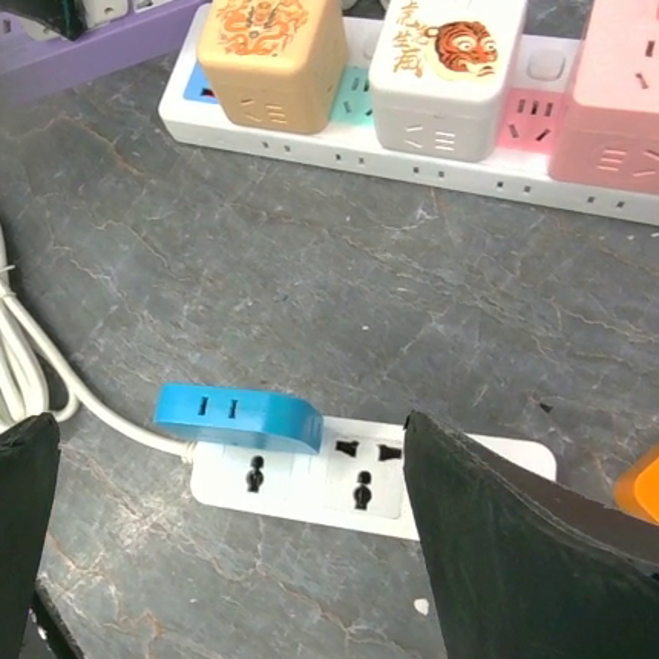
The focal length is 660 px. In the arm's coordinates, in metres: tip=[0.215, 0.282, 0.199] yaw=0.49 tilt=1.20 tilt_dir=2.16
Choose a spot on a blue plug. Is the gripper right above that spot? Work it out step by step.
Blue plug: at (259, 419)
Spot straight below the gripper: (323, 493)
Offset right in the picture ~ -0.016 m
Offset up in the picture ~ 0.022 m
Picture right, in the arm's axes = (cos(yaw), sin(yaw)) = (cos(0.49), sin(0.49)) = (0.882, 0.471)
Picture up, in the arm's axes = (-sin(yaw), cos(yaw)) = (-0.471, 0.882)
Move = offset right * picture right + offset up * picture up = -0.016 * (0.882, 0.471) + 0.022 * (-0.471, 0.882) = (-0.024, 0.012) m
Target = tip + move = (0.215, 0.282) + (-0.024, 0.012) = (0.191, 0.294) m
Distance to move = sqrt((-0.024)**2 + 0.012**2) = 0.027 m
Lined up (within 0.02 m)? 0.027 >= 0.02, so no
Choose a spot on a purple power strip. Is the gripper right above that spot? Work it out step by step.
Purple power strip: at (34, 66)
Spot straight below the gripper: (323, 493)
Offset right in the picture ~ -0.172 m
Offset up in the picture ~ 0.270 m
Picture right, in the arm's axes = (cos(yaw), sin(yaw)) = (cos(0.49), sin(0.49)) = (0.882, 0.471)
Picture up, in the arm's axes = (-sin(yaw), cos(yaw)) = (-0.471, 0.882)
Move = offset right * picture right + offset up * picture up = -0.172 * (0.882, 0.471) + 0.270 * (-0.471, 0.882) = (-0.279, 0.157) m
Target = tip + move = (0.215, 0.282) + (-0.279, 0.157) = (-0.064, 0.439) m
Distance to move = sqrt((-0.279)**2 + 0.157**2) = 0.320 m
Lined up (within 0.02 m)? 0.320 >= 0.02, so no
